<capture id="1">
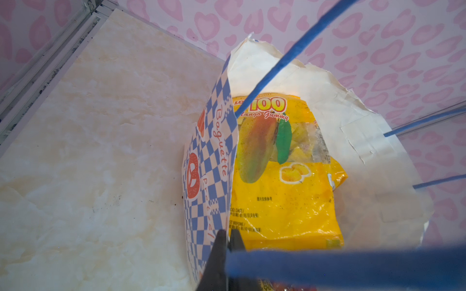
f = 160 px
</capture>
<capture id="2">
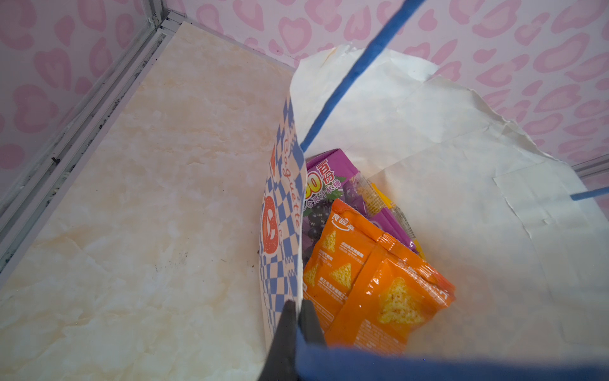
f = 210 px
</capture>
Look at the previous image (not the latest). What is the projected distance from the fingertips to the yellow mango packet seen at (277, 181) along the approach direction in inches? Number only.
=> 2.8
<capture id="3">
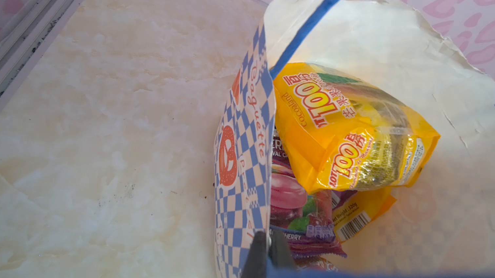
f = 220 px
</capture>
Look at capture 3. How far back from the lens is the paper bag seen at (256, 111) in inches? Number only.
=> 4.6
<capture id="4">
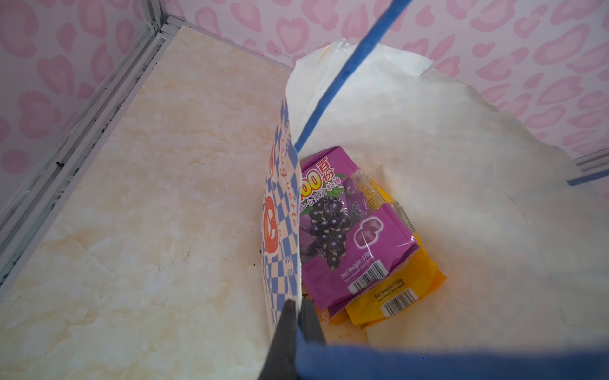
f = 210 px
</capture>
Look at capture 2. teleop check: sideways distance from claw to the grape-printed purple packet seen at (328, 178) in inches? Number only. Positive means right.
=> +1.7
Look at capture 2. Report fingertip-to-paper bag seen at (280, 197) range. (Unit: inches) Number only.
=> 2.2
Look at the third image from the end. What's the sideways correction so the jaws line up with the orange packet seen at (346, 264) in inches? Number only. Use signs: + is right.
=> +2.1
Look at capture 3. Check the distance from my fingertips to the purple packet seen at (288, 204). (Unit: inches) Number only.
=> 5.1
